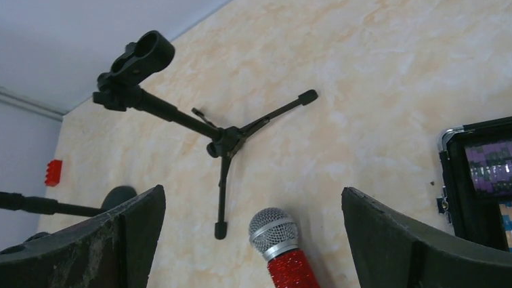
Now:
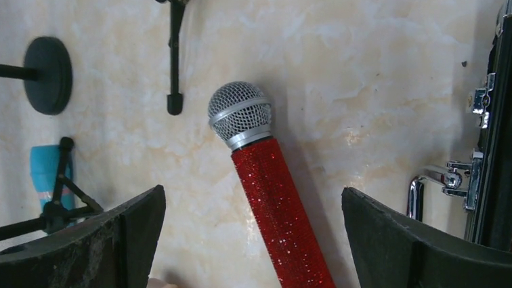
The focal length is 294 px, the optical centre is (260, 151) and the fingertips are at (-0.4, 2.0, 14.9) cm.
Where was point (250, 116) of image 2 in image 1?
[281, 232]
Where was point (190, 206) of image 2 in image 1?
out of view
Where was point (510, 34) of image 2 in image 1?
[446, 162]
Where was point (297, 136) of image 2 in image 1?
[320, 249]
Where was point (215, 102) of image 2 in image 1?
[254, 223]
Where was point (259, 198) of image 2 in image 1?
out of view
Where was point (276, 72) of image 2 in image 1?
[299, 200]
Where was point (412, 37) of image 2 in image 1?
[391, 168]
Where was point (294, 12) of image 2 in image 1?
[308, 158]
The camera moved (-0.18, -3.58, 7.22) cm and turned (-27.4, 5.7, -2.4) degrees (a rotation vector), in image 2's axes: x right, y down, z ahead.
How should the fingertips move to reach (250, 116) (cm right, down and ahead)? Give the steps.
Same point in image 1: (281, 232)
Lens distortion: small
Without the rotation = (281, 232) rotated by (27.4, -5.7, 2.4) degrees = (251, 89)
Shift in y = 89 - 116 = -27 px
Pixels from centre = 89 - 151 = -62 px
Depth = (focal length * move down - pixels from centre * move ahead) / shift = (294 * (-3.58) - (-62) * 7.22) / (-27) = (-1052.52 - (-447.64)) / (-27) = -604.88 / (-27) = 22.4 cm
Right of the camera = (x - centre x) * depth / focal length = (250 - 260) * 22.4 / 294 = -0.8 cm
Down from the camera = (y - centre y) * depth / focal length = (116 - 151) * 22.4 / 294 = -2.7 cm
From the fingertips = (right, down, depth) - fingertips = (-0.8, -2.7, 22.4) - (-0.4, 2.0, 14.9) = (-0.4, -4.7, 7.5) cm
Would the fingertips close on that exact spot? no
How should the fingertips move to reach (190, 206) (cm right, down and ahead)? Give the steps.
Same point in image 1: out of view, so can't triangulate
Estimated depth: about 31.0 cm
Right of the camera = (x - centre x) * depth / focal length = (190 - 260) * 31.0 / 294 = -7.4 cm
Down from the camera = (y - centre y) * depth / focal length = (206 - 151) * 31.0 / 294 = 5.8 cm
From the fingertips = (right, down, depth) - fingertips = (-7.4, 5.8, 31.0) - (-0.4, 2.0, 14.9) = (-7.0, 3.8, 16.1) cm
Would the fingertips close on that exact spot? no
